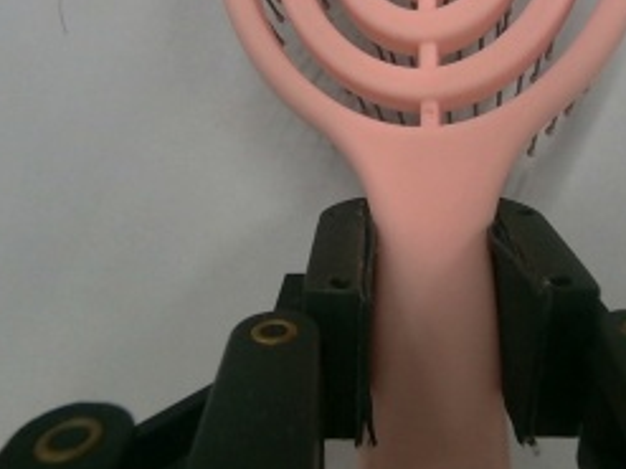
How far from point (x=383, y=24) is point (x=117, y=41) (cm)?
~7.3 cm
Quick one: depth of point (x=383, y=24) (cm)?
~8.7 cm
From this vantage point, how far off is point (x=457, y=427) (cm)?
~7.8 cm
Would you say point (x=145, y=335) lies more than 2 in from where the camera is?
yep
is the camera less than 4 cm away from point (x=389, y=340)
nope
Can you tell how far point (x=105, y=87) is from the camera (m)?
~0.129 m
